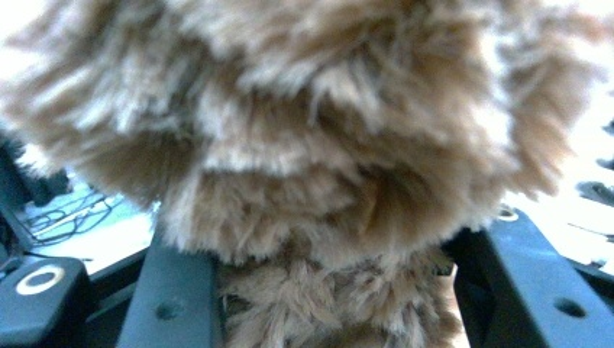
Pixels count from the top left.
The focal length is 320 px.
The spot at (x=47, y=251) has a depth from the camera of 1.40 m.
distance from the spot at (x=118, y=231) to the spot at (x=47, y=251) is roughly 0.28 m
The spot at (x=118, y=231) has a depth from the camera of 1.51 m.
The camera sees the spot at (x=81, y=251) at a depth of 1.39 m.
